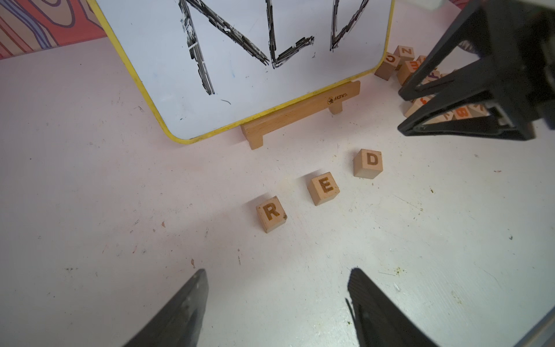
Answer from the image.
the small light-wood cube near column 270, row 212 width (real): 3 cm.
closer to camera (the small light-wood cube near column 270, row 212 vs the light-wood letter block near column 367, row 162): The small light-wood cube.
